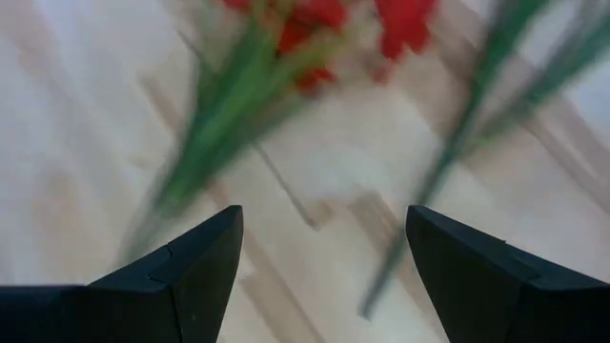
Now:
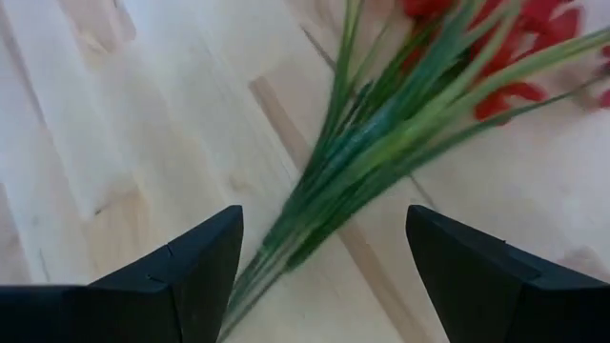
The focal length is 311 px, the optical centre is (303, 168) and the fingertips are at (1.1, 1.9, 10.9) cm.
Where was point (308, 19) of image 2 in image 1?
[179, 19]
